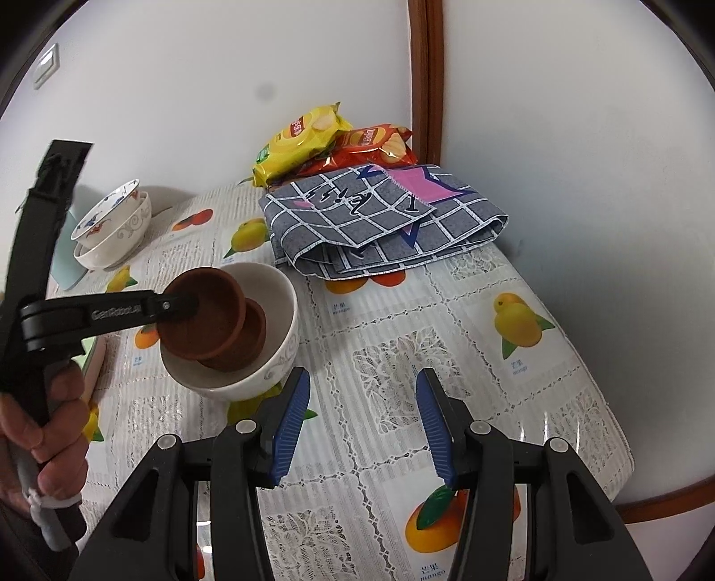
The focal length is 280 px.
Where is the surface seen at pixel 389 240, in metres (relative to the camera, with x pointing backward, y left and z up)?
(-0.290, -0.028, 0.069)

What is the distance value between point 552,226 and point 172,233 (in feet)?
2.003

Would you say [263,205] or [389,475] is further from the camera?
[263,205]

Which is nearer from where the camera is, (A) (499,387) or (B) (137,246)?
(A) (499,387)

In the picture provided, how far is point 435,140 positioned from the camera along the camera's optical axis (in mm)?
524

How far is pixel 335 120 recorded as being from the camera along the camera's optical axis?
34.6cm

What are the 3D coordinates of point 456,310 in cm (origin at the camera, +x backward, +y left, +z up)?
(-24.9, -8.7, -0.6)

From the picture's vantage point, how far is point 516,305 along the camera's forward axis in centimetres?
24.1

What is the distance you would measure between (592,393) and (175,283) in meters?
0.370

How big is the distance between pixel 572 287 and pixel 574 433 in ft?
0.798

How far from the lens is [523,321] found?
0.228 meters

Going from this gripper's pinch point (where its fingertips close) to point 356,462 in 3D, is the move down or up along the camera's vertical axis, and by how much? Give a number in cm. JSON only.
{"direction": "down", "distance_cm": 7.6}

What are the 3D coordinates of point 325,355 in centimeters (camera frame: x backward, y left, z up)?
(-23.3, 3.3, -4.4)

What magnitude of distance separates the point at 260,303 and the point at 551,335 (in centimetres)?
27.3

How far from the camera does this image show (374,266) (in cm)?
27.3

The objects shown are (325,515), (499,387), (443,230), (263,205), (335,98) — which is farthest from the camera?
(335,98)

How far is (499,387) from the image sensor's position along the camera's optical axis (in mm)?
193

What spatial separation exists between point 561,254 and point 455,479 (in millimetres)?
391

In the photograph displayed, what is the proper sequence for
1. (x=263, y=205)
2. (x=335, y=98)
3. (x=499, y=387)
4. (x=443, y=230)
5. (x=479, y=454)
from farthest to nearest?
(x=335, y=98), (x=263, y=205), (x=443, y=230), (x=499, y=387), (x=479, y=454)

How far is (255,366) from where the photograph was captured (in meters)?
0.206

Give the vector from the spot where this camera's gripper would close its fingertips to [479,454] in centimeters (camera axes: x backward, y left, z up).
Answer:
(6.1, -3.3, -0.8)

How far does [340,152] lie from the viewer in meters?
0.395

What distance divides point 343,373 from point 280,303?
0.252 ft

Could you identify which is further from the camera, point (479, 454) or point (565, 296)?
point (565, 296)

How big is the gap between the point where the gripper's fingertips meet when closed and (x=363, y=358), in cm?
10.0

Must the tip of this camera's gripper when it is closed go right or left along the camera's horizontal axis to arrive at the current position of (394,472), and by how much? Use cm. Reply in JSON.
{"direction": "right", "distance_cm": 2.1}

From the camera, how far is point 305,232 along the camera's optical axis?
0.247 meters
